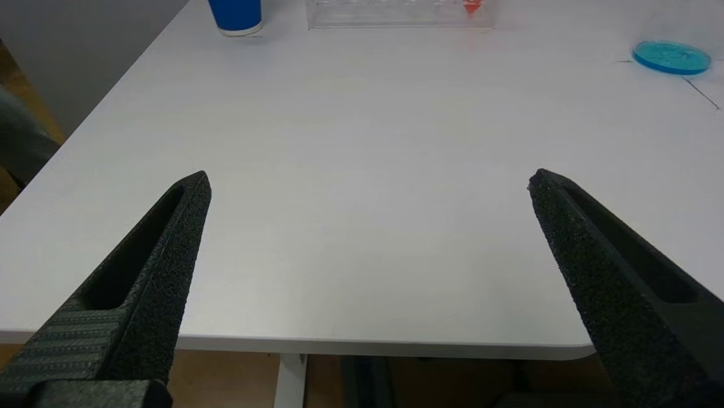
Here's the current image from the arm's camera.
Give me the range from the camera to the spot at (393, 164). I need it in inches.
That's 13.1 in.

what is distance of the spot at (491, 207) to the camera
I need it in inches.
11.7 in or so.

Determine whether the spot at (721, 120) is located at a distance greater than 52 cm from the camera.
nope

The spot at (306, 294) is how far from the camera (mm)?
Close to 247 mm.

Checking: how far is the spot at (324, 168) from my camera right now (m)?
0.329 m.

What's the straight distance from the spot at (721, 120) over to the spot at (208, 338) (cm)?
Approximately 45.2 cm.

